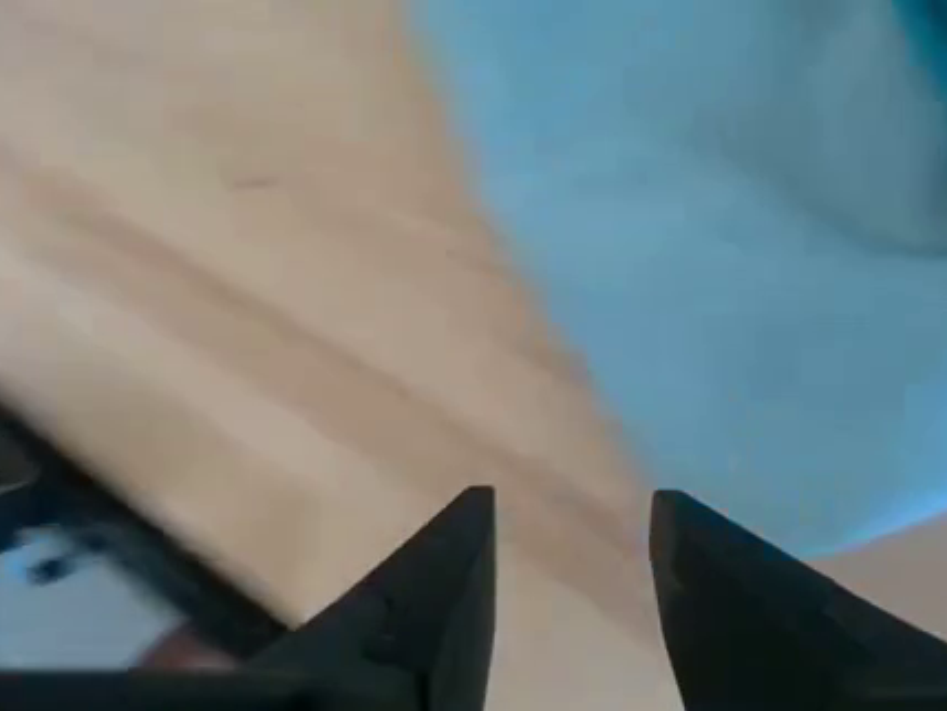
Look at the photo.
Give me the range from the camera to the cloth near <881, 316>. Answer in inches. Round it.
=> 6
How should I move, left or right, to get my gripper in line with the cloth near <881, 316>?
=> right
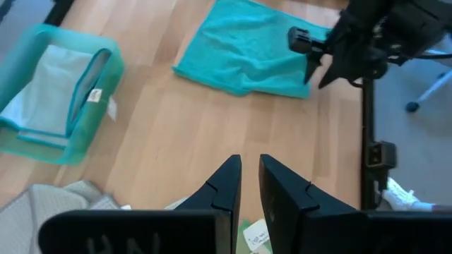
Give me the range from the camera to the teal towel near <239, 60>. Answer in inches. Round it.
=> 20
